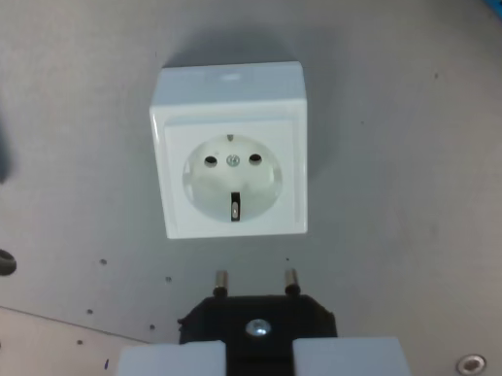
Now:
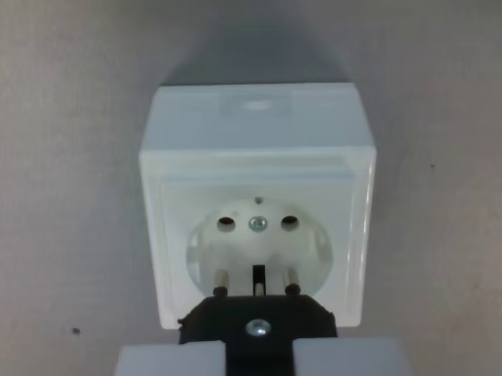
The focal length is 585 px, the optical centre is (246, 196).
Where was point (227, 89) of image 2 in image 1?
[210, 68]
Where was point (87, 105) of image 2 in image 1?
[111, 83]
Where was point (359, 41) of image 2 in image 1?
[302, 31]
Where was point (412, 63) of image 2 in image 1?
[341, 46]
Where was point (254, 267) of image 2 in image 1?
[232, 194]
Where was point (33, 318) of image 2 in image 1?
[70, 251]
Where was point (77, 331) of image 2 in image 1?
[104, 262]
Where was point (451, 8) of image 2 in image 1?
[364, 6]
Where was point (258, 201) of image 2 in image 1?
[230, 138]
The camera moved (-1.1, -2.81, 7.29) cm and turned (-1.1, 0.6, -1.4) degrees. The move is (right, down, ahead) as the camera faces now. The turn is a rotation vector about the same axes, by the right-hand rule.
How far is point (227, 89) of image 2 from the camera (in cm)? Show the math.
Match in image 1: (210, 68)
Lens distortion: small
With the camera's turn undone = (210, 68) rotated by (1.1, -0.6, 1.4) degrees = (207, 55)
Shift in y = 55 − 89 = -34 px
Pixels from centre = 55 − 196 = -141 px
Depth = (focal length × move down − pixels from centre × move ahead) ÷ shift = (585 × (-2.81) − (-141) × 7.29) ÷ (-34) = (-1643.85 − (-1027.89)) ÷ (-34) = -615.96 ÷ (-34) = 18.1 cm
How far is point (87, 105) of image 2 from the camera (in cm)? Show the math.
Match in image 1: (111, 83)
Lens distortion: small
With the camera's turn undone = (111, 83) rotated by (1.1, -0.6, 1.4) degrees = (107, 68)
Shift in y = 68 − 105 = -37 px
Pixels from centre = 68 − 196 = -128 px
Depth = (focal length × move down − pixels from centre × move ahead) ÷ shift = (585 × (-2.81) − (-128) × 7.29) ÷ (-37) = (-1643.85 − (-933.12)) ÷ (-37) = -710.73 ÷ (-37) = 19.2 cm
